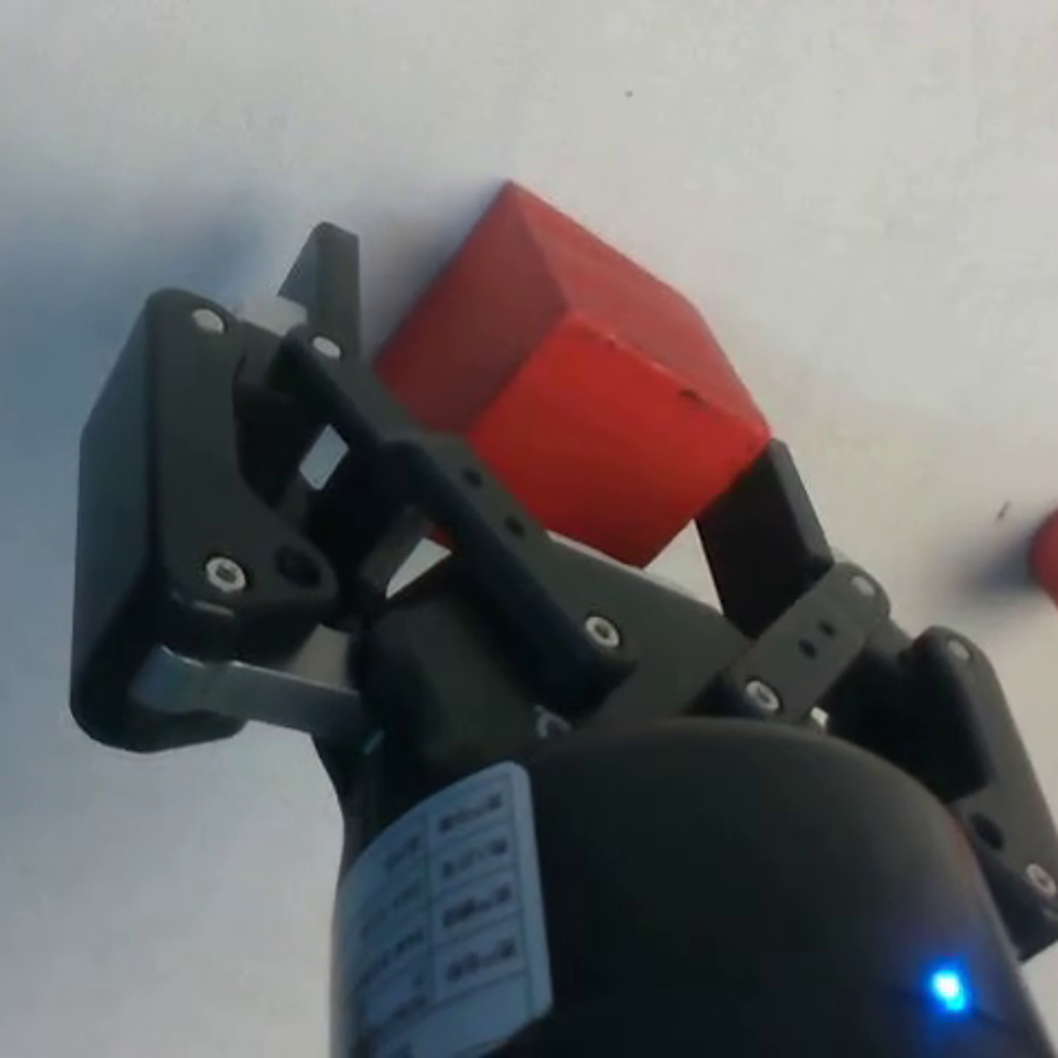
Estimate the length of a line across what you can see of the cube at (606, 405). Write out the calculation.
Physical size ≈ 6.8 cm
Opposite edges: (441, 273), (718, 494)
Apparent size = √((718 - 441)² + (494 - 273)²) = 354 px
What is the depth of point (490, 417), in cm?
22.5
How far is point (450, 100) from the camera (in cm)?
24.2
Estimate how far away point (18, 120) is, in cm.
23.6
